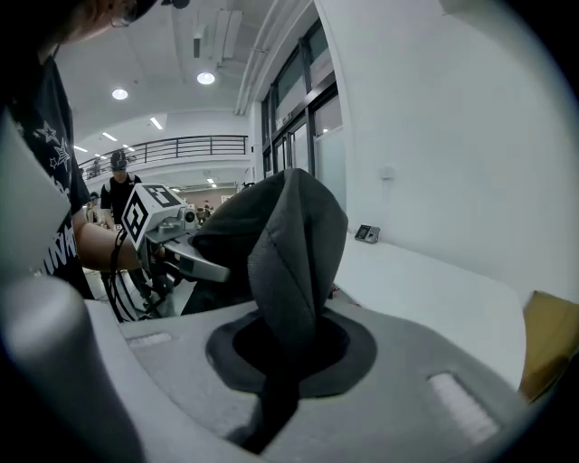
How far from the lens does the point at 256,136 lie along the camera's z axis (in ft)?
13.238

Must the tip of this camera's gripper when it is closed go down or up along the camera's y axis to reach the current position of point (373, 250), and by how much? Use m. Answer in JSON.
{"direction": "down", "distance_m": 0.086}

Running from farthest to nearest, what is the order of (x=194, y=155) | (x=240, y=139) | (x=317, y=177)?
(x=240, y=139) → (x=194, y=155) → (x=317, y=177)

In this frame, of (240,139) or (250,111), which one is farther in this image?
(240,139)

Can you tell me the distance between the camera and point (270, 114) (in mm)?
3327

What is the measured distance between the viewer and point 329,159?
1816mm

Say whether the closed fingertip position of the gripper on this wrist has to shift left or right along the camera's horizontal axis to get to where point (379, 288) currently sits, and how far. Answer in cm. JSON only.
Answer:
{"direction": "right", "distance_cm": 33.2}

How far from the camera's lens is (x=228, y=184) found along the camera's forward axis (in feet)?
19.434

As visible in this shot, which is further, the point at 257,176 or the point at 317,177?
the point at 257,176

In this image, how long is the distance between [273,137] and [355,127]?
9.205 ft

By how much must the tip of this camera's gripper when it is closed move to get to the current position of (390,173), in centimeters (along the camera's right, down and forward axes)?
(72.0, -44.9, 71.5)

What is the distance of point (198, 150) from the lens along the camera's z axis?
420.8 cm

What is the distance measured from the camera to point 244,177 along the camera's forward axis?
594.9 cm

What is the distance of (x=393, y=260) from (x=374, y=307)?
40.6 cm

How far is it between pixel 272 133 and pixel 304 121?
1.500 m

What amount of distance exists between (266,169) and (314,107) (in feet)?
9.095

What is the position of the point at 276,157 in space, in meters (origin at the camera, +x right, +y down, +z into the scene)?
(-0.392, -1.874, 3.402)

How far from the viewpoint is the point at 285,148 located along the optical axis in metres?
2.760

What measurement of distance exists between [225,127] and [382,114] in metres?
5.846

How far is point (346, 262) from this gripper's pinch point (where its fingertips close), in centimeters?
63.5

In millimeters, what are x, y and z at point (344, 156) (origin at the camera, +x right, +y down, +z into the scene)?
(672, -903, 1559)

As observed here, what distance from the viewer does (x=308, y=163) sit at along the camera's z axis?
2143 mm

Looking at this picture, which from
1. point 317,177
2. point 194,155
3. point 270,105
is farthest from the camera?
point 194,155

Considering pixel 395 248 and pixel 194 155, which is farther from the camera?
pixel 194 155

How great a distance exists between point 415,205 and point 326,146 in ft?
5.182

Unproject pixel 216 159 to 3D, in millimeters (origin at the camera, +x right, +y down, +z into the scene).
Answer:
(-2722, -2512, 4355)

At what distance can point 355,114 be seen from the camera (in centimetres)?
93.9
